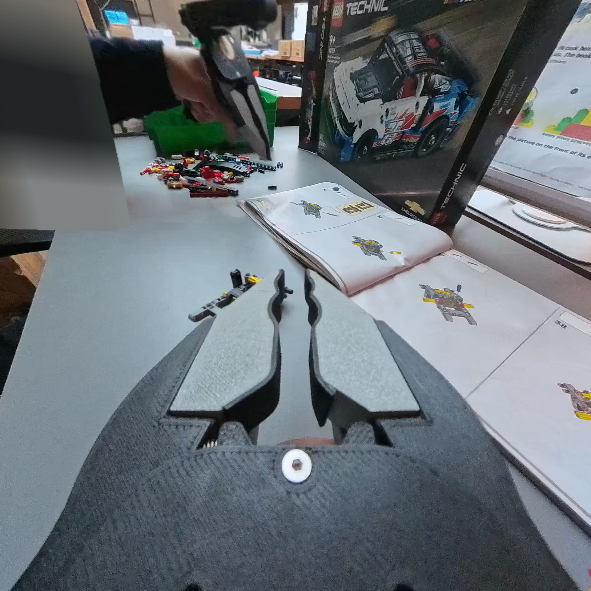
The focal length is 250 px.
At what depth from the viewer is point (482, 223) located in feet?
1.30

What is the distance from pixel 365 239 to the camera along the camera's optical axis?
334 millimetres

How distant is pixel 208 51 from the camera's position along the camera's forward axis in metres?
0.32

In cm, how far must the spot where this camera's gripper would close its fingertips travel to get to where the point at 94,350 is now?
18.4

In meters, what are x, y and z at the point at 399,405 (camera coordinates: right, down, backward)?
(0.027, 0.029, -0.065)

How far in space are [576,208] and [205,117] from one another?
1.677 ft

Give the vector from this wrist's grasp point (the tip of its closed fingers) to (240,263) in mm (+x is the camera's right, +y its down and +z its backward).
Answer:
(-65, -24, -143)

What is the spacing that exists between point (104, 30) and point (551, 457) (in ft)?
21.10

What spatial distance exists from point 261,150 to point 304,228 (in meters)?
0.17

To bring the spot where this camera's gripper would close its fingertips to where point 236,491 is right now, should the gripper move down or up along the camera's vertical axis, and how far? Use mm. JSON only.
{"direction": "down", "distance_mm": 51}

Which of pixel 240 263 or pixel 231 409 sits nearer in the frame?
pixel 231 409

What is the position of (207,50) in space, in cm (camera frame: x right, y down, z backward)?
(-11.4, -31.4, -31.8)

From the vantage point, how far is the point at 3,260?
766 mm

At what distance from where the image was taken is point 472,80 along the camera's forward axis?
26.8 cm

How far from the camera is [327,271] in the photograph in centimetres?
26.3

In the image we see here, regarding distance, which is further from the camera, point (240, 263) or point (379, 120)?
point (379, 120)

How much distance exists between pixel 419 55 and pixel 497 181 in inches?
7.57

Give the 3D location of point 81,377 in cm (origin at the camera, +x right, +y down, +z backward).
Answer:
(-16.2, 6.2, -18.8)

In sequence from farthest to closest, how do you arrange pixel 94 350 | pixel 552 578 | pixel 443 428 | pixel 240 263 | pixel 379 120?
pixel 379 120 > pixel 240 263 > pixel 94 350 > pixel 443 428 > pixel 552 578

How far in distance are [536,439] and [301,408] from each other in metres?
0.16

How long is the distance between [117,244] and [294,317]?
0.821 ft

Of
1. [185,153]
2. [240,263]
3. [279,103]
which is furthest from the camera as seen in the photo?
[279,103]

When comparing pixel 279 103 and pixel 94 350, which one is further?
pixel 279 103

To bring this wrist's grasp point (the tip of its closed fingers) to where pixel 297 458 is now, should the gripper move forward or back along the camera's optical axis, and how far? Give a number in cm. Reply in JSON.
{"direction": "back", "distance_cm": 10.1}

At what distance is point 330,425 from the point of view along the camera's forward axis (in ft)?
0.56

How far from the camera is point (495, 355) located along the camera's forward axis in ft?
0.70

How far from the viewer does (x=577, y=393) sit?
19.2 cm
